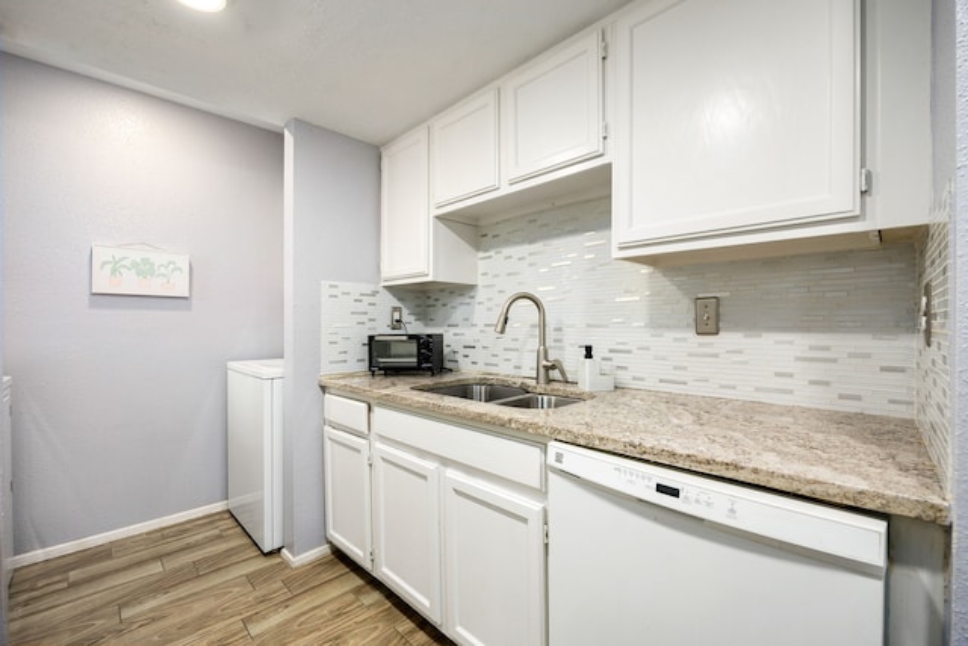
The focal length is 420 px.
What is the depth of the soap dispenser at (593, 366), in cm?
156.4
